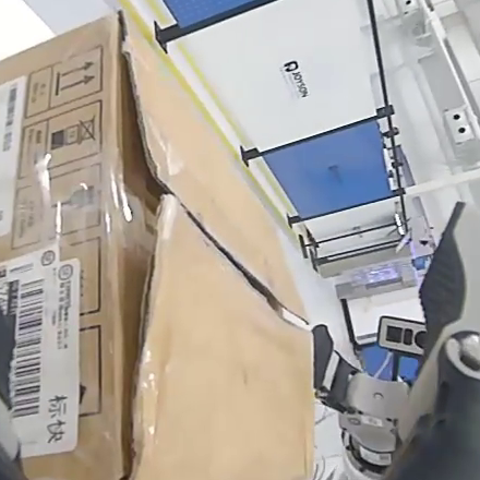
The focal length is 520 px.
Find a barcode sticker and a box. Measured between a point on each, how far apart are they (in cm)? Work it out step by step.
Barcode sticker: pixel (44, 332), depth ≈ 21.2 cm
Box: pixel (80, 121), depth ≈ 25.6 cm
Gap across the image ≈ 9.2 cm
Depth gap = 25.6 - 21.2 = 4.4 cm
Straight-line distance = √(gap across the image² + depth gap²) = √(9.2² + 4.4²) = 10.2 cm
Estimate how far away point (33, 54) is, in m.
0.30
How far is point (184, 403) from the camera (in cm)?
21.7
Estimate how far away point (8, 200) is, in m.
0.25
